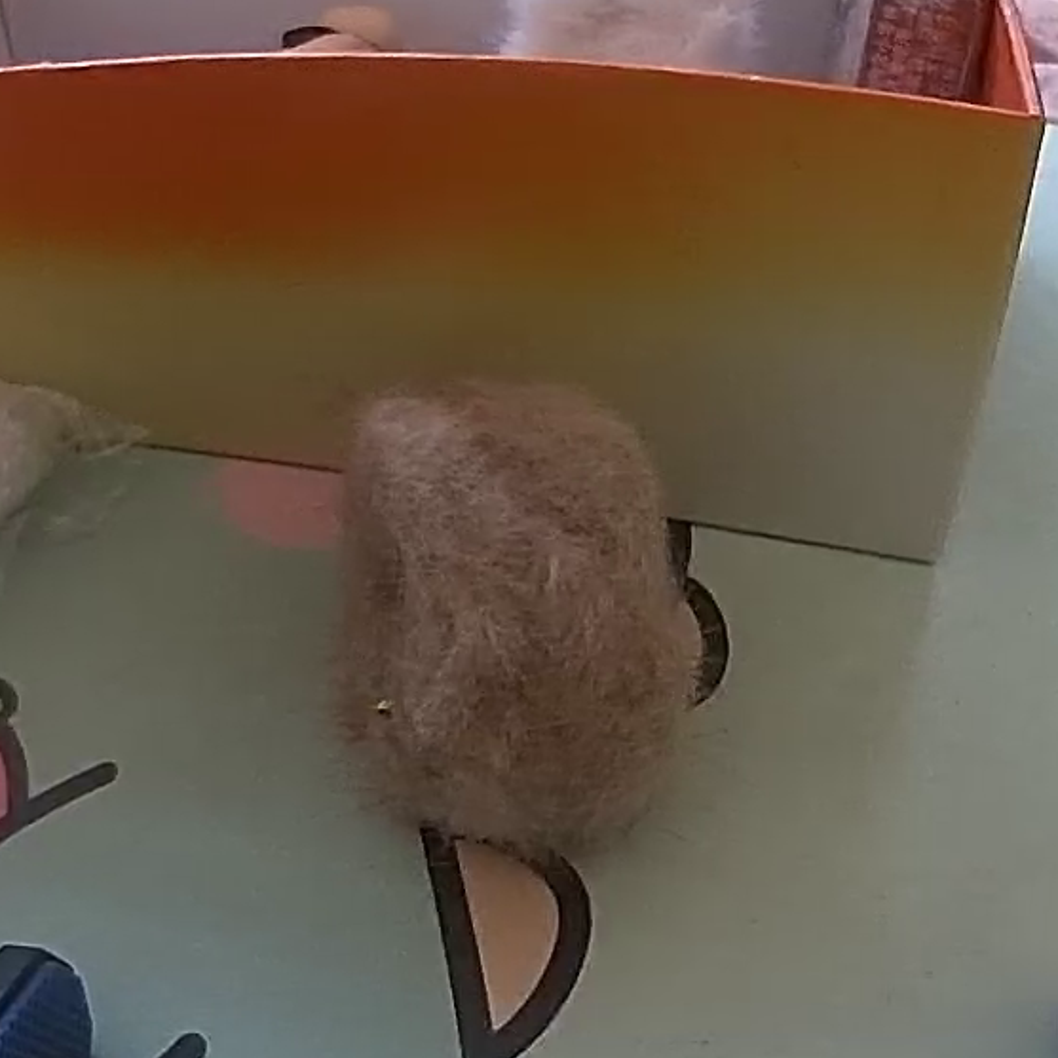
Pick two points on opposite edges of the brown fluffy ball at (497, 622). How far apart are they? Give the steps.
Actual span ≈ 3.7 cm
Edges: (339, 622), (698, 622)
Span in pixels = 698 - 339 = 359 px
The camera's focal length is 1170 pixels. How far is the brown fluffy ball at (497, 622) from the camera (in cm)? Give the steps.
Distance = focal length × actual span / span in pixels = 1170 × 3.7 / 359 = 12.1 cm
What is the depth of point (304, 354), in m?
0.157
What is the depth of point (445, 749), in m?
0.113
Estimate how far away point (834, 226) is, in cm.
12.4
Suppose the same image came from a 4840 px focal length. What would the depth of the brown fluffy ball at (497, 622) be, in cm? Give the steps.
Distance = focal length × actual span / span in pixels = 4840 × 3.7 / 359 = 49.9 cm
